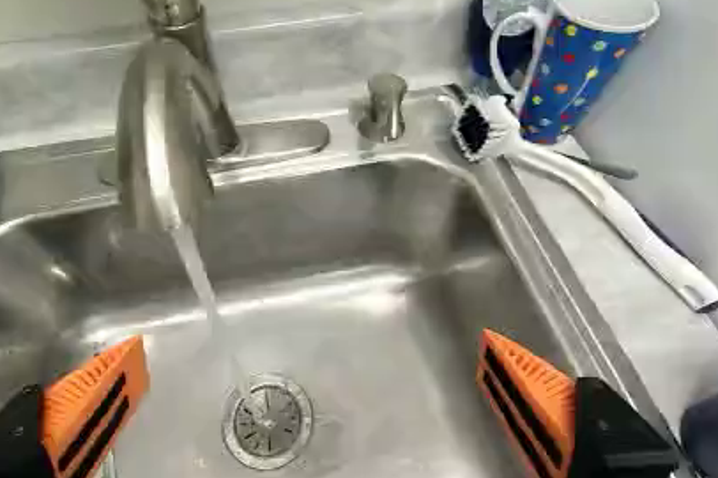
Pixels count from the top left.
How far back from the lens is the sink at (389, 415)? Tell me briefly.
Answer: I'd estimate 20.5 inches.
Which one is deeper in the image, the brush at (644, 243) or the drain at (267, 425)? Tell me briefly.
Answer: The farther one is the drain.
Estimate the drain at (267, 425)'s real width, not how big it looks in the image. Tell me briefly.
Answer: My estimate is 4.2 inches.
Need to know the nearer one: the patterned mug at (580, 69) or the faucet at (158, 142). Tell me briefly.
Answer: The faucet, by the look of it.
